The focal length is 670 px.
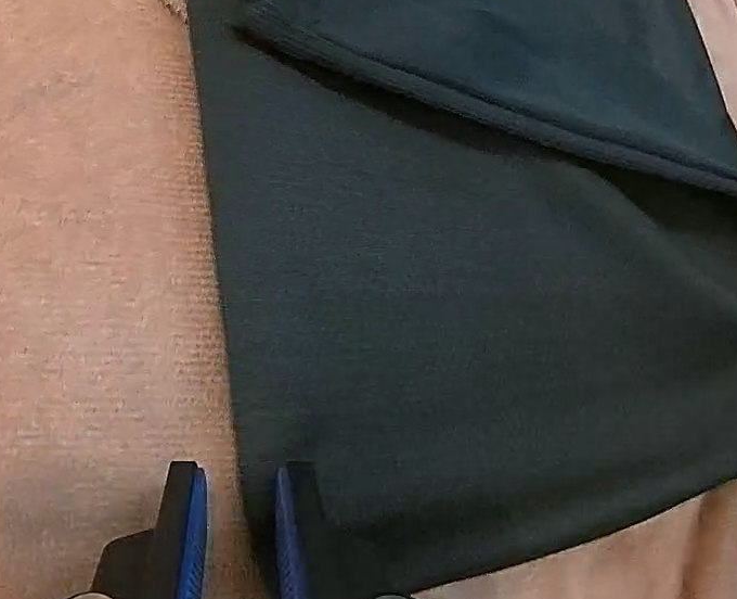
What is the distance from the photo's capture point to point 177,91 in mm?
145

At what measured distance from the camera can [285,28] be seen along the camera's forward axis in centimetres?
15.4

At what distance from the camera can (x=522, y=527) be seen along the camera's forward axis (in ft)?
0.515

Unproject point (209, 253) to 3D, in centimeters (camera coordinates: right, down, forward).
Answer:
(-3.4, -1.0, 14.0)

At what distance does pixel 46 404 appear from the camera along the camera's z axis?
0.112 meters

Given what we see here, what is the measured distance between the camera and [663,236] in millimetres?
212

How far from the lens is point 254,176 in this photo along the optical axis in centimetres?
14.6

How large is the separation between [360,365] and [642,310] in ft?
0.337

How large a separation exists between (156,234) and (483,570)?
10.9 cm

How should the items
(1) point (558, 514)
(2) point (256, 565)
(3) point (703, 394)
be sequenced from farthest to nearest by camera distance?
1. (3) point (703, 394)
2. (1) point (558, 514)
3. (2) point (256, 565)

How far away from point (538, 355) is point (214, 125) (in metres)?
0.099

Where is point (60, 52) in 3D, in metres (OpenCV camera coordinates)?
(-0.068, -0.057, 0.131)

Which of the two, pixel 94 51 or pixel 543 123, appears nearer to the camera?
pixel 94 51

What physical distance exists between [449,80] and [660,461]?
5.02 inches

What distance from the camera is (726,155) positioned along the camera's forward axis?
0.261 meters

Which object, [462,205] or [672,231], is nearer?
[462,205]

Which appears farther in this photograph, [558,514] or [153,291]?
[558,514]

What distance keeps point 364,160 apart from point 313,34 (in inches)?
1.38

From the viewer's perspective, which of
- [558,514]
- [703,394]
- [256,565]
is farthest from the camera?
[703,394]

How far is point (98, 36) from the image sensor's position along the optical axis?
0.138m

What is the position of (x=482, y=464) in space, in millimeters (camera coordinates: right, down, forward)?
(28, 39, 153)

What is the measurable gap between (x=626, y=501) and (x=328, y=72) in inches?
5.65

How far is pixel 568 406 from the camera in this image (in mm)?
173
